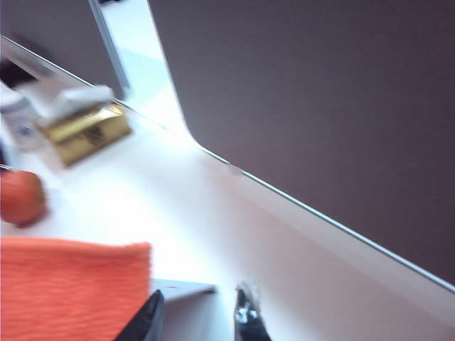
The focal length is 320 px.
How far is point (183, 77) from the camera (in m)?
0.429
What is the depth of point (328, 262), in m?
0.352
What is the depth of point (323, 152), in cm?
31.6
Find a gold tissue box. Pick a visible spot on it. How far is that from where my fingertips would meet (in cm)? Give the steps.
Where the fingertips would meet: pixel (201, 295), depth ≈ 9.6 cm
Gold tissue box: pixel (89, 131), depth ≈ 55.2 cm
Ahead = object depth - fingertip depth = 55.2 - 9.6 = 45.6 cm
Right of the fingertips ≈ -23.3 cm
Down from the fingertips ≈ -10.2 cm
Straight-line distance = sqrt(ahead^2 + right^2 + down^2) = sqrt(45.6^2 + (-23.3)^2 + (-10.2)^2) = 52.2 cm
